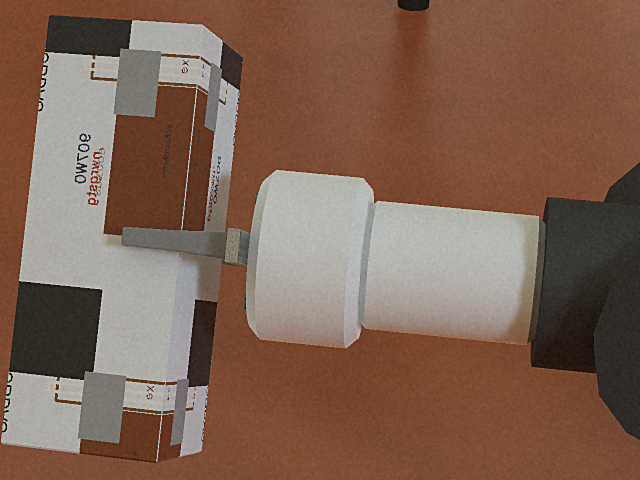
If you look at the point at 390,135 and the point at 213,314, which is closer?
the point at 213,314

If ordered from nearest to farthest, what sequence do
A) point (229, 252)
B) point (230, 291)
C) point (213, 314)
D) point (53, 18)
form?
1. point (229, 252)
2. point (53, 18)
3. point (213, 314)
4. point (230, 291)

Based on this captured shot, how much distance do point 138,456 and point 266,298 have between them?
0.271ft

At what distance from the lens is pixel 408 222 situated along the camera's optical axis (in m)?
0.627

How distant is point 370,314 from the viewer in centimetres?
62.9

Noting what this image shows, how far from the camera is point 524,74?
1.203 metres

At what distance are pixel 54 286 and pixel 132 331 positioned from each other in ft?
0.127

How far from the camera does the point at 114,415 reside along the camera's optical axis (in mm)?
619

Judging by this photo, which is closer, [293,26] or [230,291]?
[230,291]

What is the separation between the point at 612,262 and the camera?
1.982 feet

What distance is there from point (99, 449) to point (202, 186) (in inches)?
4.65

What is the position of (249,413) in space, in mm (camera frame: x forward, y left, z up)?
(801, 37, -92)

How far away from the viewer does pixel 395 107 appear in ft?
3.744

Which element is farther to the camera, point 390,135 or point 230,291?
point 390,135

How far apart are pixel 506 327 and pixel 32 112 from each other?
58.3cm

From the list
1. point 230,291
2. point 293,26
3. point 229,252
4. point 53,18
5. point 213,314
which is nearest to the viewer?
point 229,252

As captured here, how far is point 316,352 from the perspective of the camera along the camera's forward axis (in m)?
0.853

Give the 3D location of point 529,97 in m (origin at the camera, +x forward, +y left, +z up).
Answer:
(1.165, -0.161, 0.110)

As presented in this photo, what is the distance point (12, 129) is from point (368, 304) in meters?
0.531

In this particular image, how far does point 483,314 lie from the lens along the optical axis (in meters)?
0.621

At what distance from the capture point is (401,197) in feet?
3.335

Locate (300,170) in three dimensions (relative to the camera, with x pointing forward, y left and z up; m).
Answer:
(1.046, 0.013, 0.048)

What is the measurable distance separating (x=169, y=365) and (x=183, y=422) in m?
0.039
